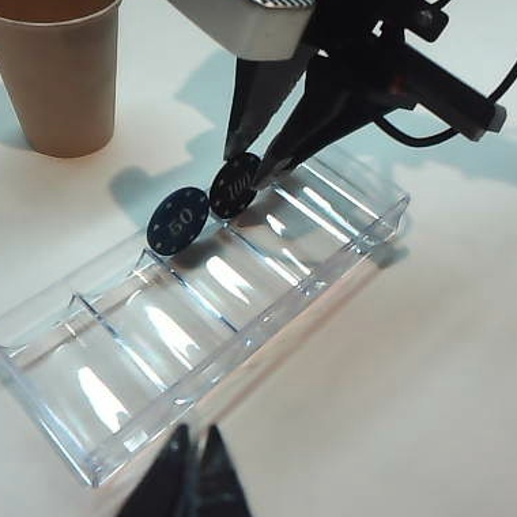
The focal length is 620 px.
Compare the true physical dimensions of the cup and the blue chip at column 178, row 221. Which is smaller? blue chip
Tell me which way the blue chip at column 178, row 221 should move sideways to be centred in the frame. right
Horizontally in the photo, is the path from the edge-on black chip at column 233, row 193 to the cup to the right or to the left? left
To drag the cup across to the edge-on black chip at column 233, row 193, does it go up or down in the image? down
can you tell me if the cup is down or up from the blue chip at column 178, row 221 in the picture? up
